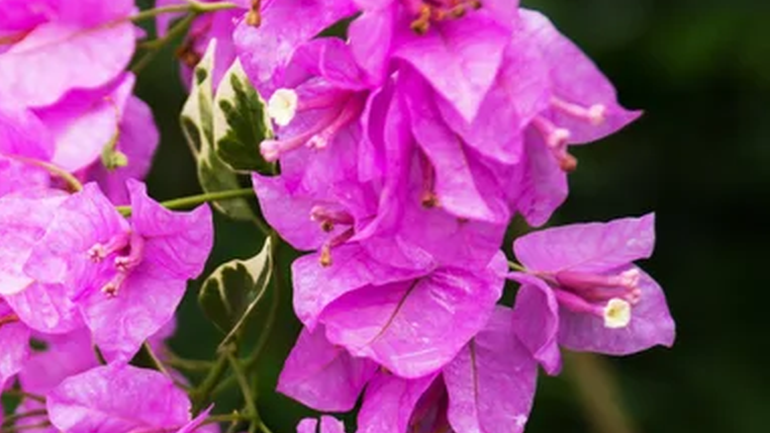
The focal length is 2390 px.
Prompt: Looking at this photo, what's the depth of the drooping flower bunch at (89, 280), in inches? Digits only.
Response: 16.4

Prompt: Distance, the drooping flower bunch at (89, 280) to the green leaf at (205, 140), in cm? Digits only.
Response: 4.1

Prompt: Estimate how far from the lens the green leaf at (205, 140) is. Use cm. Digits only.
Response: 44.0

